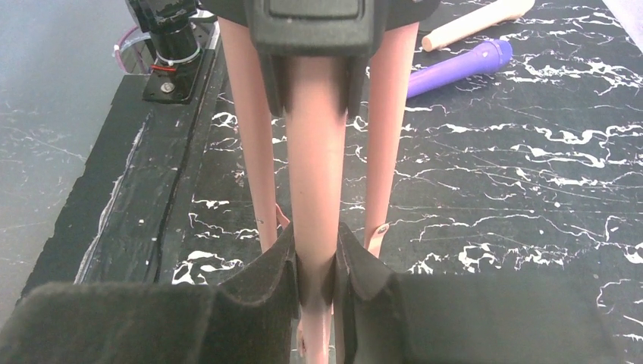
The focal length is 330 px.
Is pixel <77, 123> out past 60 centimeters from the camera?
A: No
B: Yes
A

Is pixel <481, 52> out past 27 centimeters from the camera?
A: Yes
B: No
A

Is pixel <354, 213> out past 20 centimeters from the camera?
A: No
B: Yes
B

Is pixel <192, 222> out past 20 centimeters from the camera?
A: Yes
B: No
A

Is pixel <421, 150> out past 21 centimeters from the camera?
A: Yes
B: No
A

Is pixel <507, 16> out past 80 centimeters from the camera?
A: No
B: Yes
A

